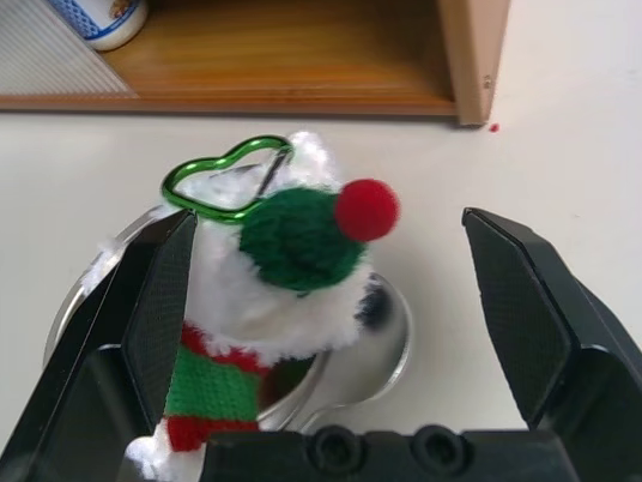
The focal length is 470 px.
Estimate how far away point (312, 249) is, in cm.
12.7
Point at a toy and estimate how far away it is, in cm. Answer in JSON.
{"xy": [279, 259], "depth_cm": 13.2}
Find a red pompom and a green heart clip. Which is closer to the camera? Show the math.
Red pompom: pixel (367, 204), depth: about 11.6 cm
Green heart clip: pixel (266, 142), depth: about 14.1 cm
Compare the depths: 11.6 < 14.1
Closer: red pompom
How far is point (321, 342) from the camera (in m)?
0.157
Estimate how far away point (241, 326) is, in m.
0.145
